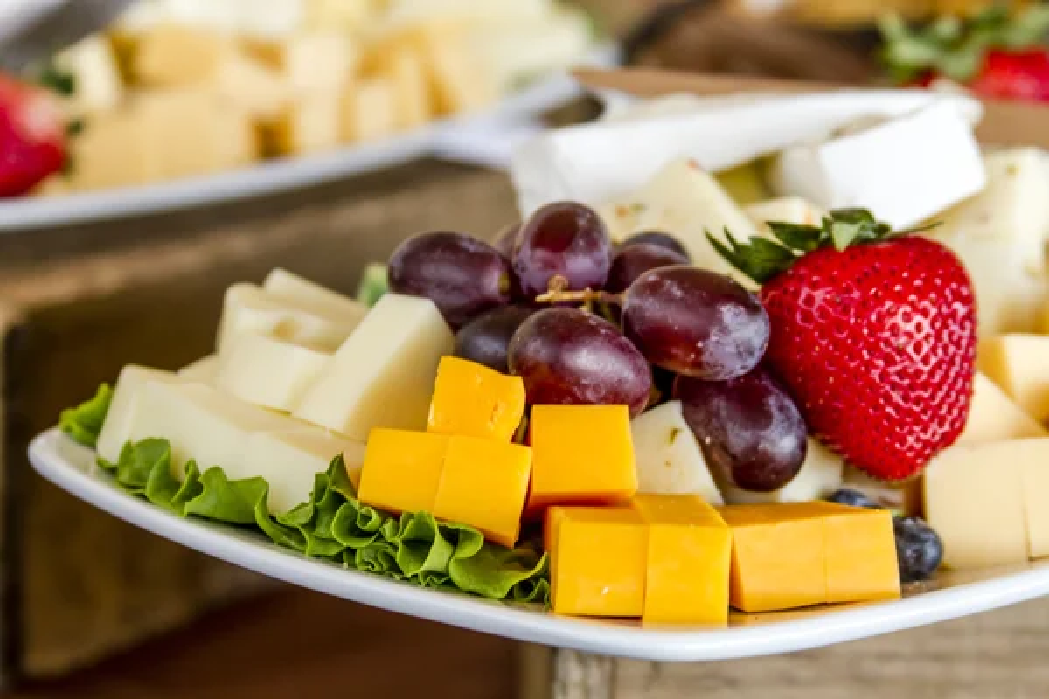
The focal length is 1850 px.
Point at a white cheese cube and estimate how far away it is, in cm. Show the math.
Pixel: (887, 170)
Edges: (770, 179), (981, 158)
Size in the image = sqrt((981 - 770)^2 + (179 - 158)^2) = 212 px
True size ≈ 4.2 cm
Distance = focal length * true size / size in the image = 1850 * 4.2 / 212 = 36.7 cm
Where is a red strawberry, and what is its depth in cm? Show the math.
Pixel: (869, 336)
Edges: (803, 228), (936, 451)
Size in the image = sqrt((936 - 803)^2 + (451 - 228)^2) = 260 px
True size ≈ 4.4 cm
Distance = focal length * true size / size in the image = 1850 * 4.4 / 260 = 31.3 cm
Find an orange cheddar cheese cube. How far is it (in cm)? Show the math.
Pixel: (686, 560)
Edges: (675, 495), (694, 622)
Size in the image = sqrt((694 - 675)^2 + (622 - 495)^2) = 128 px
True size ≈ 1.9 cm
Distance = focal length * true size / size in the image = 1850 * 1.9 / 128 = 27.5 cm
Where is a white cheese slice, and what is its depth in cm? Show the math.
Pixel: (700, 140)
Edges: (511, 175), (976, 102)
Size in the image = sqrt((976 - 511)^2 + (175 - 102)^2) = 471 px
True size ≈ 9.8 cm
Distance = focal length * true size / size in the image = 1850 * 9.8 / 471 = 38.5 cm
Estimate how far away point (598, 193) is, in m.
0.38
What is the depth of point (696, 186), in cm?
35.4
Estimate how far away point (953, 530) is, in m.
0.32
